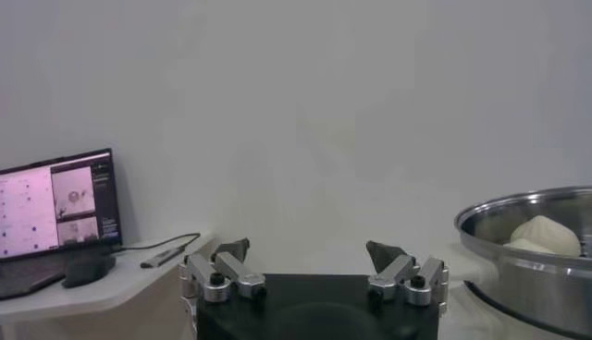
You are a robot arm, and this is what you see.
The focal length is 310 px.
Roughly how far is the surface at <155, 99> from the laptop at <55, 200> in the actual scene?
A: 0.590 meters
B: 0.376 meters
B: 0.376 meters

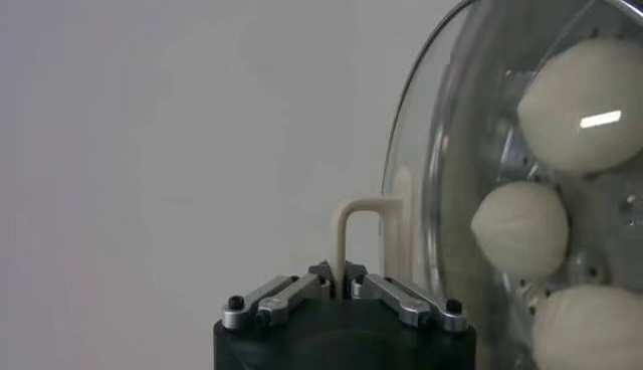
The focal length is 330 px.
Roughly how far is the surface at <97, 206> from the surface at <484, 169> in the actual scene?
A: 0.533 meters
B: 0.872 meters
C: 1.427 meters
A: 0.533 meters

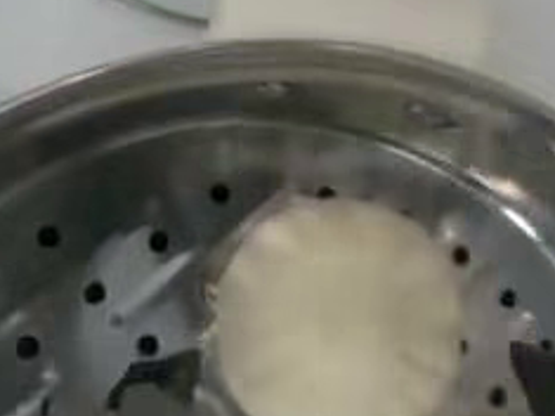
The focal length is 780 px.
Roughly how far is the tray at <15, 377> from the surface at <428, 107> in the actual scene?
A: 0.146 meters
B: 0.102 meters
A: 0.146 meters

